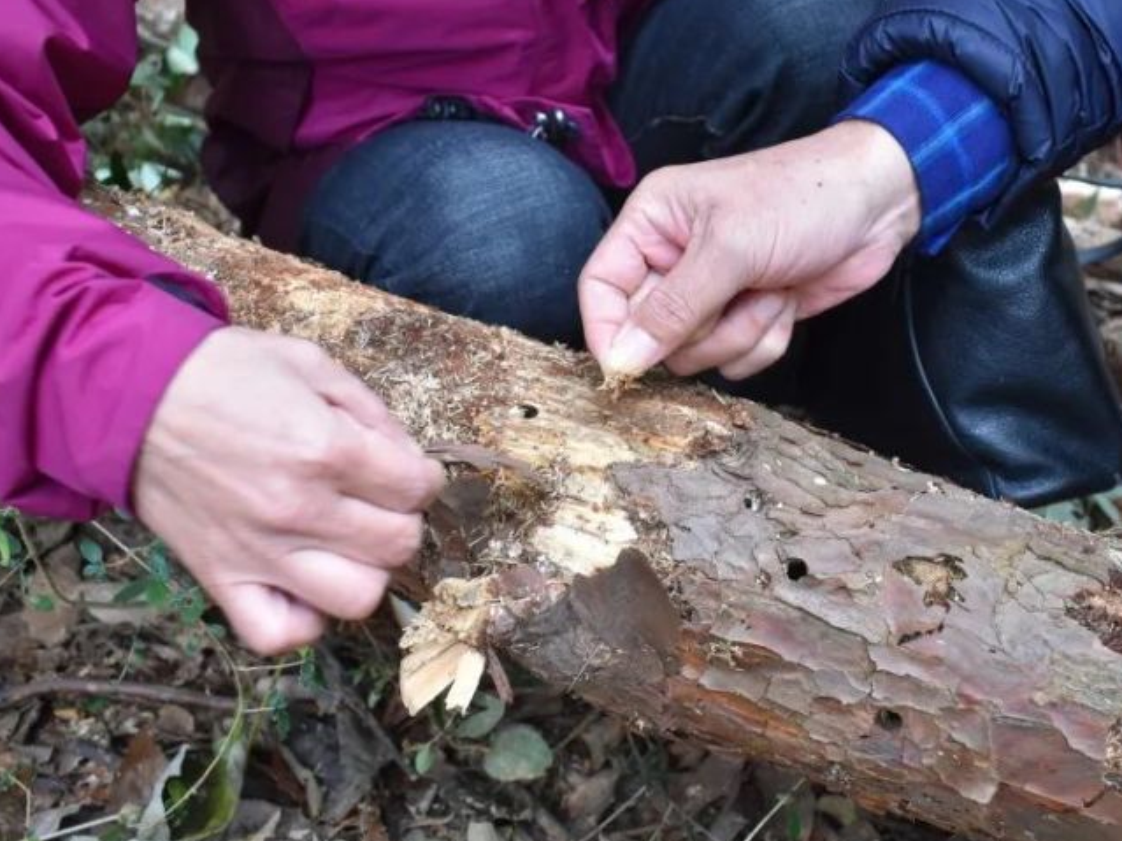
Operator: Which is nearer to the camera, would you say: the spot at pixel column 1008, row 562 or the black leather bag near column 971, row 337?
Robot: the spot at pixel column 1008, row 562
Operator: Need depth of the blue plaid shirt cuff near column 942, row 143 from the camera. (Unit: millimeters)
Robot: 715 millimeters
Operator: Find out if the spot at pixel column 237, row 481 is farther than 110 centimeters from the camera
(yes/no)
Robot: no
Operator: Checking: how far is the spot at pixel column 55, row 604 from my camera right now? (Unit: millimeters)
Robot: 814 millimeters
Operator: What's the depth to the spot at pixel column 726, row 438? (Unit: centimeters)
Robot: 68.0 centimeters
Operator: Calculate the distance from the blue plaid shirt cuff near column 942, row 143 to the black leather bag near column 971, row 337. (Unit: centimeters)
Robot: 10.0 centimeters
